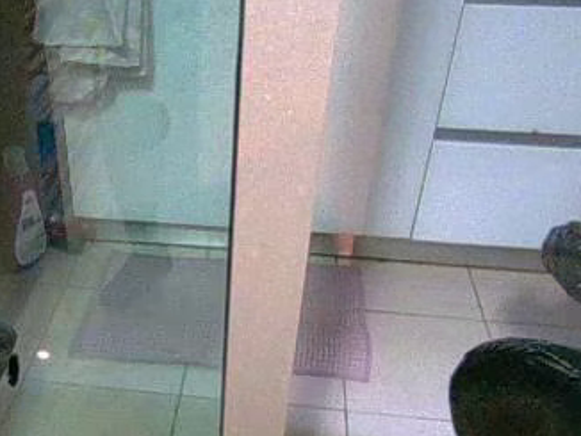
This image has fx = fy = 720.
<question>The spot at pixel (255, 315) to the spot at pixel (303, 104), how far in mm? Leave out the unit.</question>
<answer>178</answer>
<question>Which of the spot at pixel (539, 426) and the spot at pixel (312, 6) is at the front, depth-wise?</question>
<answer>spot at pixel (539, 426)</answer>
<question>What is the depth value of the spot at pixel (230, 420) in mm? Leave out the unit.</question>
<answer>638</answer>
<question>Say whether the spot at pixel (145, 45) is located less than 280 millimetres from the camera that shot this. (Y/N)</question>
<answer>N</answer>
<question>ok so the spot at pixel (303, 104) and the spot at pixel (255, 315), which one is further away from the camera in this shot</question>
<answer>spot at pixel (255, 315)</answer>
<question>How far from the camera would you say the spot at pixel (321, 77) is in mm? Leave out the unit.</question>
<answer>455</answer>
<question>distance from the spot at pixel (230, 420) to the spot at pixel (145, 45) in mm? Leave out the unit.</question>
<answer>339</answer>
